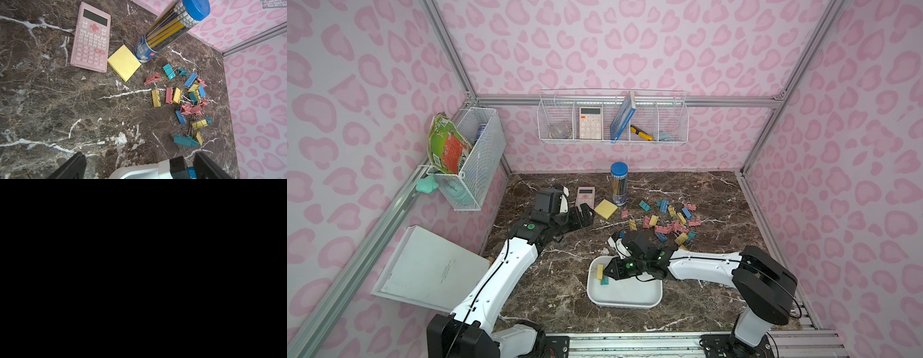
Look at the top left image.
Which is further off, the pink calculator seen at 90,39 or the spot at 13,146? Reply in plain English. From the camera's viewpoint, the farther of the pink calculator seen at 90,39 and the spot at 13,146 is the pink calculator seen at 90,39.
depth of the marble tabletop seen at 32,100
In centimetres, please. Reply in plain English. The distance between the lens and the marble tabletop seen at 32,100 is 21.6 cm.
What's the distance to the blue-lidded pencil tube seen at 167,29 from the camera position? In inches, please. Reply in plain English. In this image, the depth of the blue-lidded pencil tube seen at 167,29 is roughly 10.2 in.
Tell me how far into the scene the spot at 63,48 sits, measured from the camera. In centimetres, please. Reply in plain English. The spot at 63,48 is at a depth of 26.3 cm.
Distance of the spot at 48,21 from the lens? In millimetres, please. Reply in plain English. The camera is separated from the spot at 48,21 by 257 mm.
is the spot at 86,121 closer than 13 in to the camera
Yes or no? Yes.
